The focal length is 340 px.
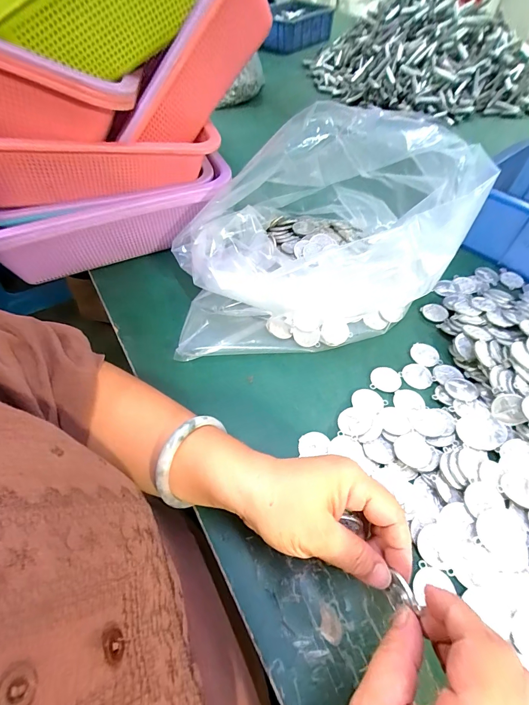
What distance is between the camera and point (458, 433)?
0.984ft

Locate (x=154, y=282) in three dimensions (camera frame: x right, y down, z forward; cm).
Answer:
(-13.9, -8.9, 43.2)

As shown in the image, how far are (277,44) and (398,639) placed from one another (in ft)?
5.025

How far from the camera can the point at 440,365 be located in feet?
1.171

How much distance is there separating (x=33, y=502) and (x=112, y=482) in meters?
0.047

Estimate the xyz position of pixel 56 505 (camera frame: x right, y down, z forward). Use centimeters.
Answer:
(-10.3, 7.5, 16.8)

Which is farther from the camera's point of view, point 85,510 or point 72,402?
point 72,402

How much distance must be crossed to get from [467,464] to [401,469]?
0.172ft

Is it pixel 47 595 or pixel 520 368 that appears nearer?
pixel 47 595

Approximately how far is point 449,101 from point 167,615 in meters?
0.983

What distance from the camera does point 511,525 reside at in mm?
258

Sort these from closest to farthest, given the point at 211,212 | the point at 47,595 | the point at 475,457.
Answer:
the point at 47,595, the point at 475,457, the point at 211,212

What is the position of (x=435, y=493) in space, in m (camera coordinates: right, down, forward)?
(0.141, 0.116, 0.280)

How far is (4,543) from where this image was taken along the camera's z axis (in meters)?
0.144

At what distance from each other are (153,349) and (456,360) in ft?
1.051

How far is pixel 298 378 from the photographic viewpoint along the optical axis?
0.349 m

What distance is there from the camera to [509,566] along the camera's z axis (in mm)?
244

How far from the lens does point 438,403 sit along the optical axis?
12.95 inches

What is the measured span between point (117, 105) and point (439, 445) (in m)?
0.403

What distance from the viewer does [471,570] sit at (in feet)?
0.803

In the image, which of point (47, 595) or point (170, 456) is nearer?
point (47, 595)

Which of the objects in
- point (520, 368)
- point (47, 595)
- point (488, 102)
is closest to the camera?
point (47, 595)

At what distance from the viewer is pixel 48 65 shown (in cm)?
25.1
